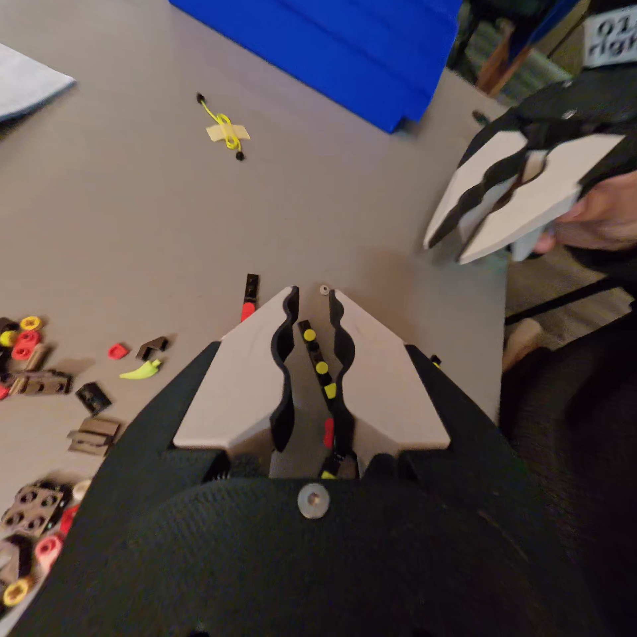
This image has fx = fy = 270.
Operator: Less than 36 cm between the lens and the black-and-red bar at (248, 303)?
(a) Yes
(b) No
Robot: (a)
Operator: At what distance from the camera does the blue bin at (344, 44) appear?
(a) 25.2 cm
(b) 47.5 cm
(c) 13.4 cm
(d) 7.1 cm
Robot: (a)
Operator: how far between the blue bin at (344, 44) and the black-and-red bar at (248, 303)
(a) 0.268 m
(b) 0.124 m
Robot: (a)
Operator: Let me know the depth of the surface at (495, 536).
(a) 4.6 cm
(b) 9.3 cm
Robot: (a)
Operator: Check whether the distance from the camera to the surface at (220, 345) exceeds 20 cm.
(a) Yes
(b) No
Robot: (b)
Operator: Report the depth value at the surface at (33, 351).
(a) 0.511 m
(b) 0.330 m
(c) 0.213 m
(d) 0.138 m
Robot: (d)
